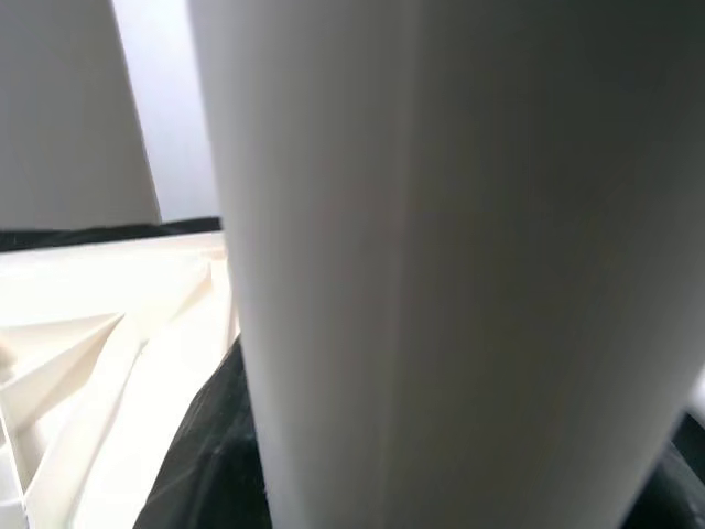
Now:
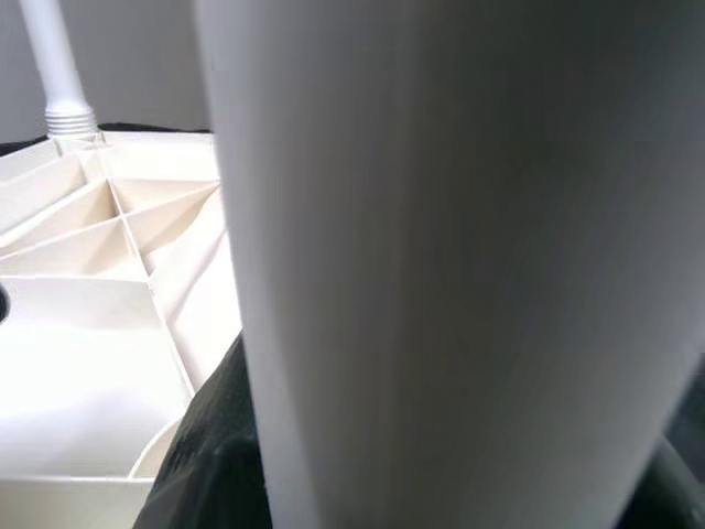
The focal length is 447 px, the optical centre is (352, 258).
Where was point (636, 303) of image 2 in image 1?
out of view
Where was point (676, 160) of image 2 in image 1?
out of view
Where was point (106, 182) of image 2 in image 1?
out of view
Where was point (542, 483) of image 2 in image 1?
out of view
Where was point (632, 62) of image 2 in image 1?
out of view
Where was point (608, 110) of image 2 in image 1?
out of view
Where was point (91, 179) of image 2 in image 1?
out of view
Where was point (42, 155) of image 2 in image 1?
out of view
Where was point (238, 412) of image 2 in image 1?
on the gripper
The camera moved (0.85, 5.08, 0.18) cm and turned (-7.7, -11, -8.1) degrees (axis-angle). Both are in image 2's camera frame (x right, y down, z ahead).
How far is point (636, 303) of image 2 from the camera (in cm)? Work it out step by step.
Same point in image 1: out of view, so can't triangulate
Depth ~ 5.6 cm
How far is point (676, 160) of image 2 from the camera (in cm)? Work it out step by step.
Same point in image 1: out of view, so can't triangulate
Depth ~ 4.9 cm
